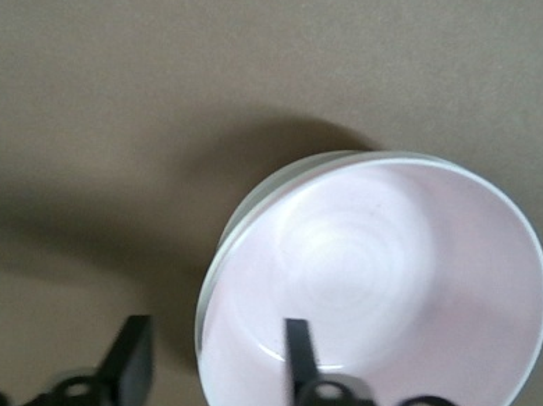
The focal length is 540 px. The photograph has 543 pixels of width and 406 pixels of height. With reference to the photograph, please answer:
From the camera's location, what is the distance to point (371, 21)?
0.635 ft

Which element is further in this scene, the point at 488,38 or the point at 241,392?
the point at 488,38

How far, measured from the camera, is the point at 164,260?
0.681 feet

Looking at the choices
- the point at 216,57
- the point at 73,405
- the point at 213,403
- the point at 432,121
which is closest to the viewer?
the point at 73,405

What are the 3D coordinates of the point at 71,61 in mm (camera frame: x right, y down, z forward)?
(-68, -48, 178)

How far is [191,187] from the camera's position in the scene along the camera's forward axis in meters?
0.201

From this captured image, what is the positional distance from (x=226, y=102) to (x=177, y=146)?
0.024 meters

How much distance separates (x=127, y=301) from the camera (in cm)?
21.0

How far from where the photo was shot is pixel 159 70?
0.185 meters

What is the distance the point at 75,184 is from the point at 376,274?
11.4 centimetres

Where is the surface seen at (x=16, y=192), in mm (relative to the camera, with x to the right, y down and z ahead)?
(-91, -4, 189)

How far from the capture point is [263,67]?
192mm

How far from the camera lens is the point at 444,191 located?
185mm

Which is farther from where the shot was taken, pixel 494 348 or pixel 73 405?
pixel 494 348

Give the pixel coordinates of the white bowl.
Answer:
[248, 207]

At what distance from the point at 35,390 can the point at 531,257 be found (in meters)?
0.190

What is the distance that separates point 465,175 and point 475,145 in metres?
0.052

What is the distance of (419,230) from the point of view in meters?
0.197
